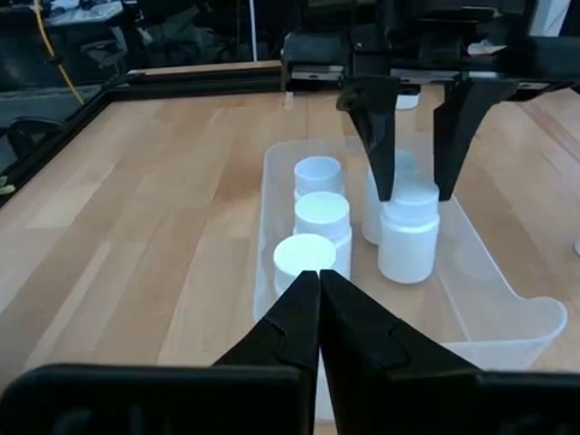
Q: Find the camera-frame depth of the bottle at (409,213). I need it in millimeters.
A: Looks like 261 millimeters.
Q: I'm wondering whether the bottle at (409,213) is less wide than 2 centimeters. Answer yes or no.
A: No
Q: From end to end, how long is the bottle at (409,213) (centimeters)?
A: Around 8 centimeters, longest side.
